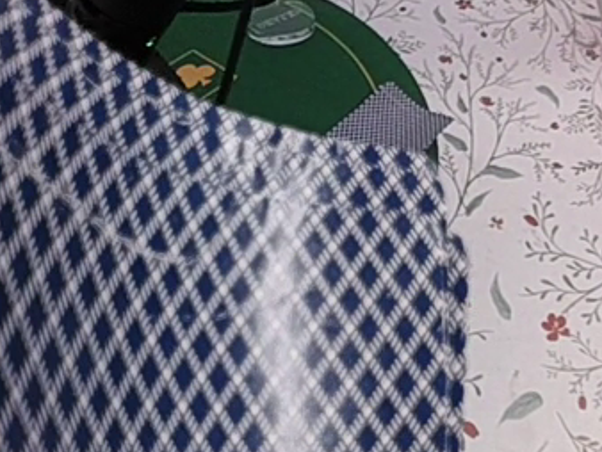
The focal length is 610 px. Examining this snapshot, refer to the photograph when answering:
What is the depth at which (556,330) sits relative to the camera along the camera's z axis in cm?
33.5

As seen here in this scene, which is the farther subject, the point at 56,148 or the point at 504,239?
the point at 504,239

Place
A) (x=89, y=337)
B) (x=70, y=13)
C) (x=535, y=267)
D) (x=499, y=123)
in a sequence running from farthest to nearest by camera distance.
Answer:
(x=499, y=123), (x=535, y=267), (x=70, y=13), (x=89, y=337)

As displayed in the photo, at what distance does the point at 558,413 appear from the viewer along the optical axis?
11.94 inches

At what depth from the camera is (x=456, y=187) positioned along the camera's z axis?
400 millimetres

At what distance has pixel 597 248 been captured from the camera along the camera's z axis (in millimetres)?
371

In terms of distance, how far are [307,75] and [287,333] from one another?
0.43 metres

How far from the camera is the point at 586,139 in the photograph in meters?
0.43

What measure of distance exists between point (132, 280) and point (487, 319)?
315 mm

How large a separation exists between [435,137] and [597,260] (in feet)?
0.47

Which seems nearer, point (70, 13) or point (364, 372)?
point (364, 372)

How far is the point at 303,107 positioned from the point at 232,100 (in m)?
0.05

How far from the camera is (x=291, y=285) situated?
6.1 cm

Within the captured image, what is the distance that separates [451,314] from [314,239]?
0.063 feet

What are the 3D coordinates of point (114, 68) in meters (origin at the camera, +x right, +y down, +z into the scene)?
(-0.019, -0.016, 0.058)

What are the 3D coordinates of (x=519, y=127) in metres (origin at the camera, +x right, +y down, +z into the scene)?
(0.165, -0.076, 0.438)

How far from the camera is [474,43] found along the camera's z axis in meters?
0.50

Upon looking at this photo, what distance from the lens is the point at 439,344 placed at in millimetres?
67

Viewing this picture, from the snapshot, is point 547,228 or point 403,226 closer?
point 403,226

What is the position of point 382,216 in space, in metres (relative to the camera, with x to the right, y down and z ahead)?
(0.009, -0.001, 0.068)

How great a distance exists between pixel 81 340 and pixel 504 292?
13.16 inches

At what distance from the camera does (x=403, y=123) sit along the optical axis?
1.403 ft

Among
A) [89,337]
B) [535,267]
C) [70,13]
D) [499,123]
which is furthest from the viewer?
[499,123]
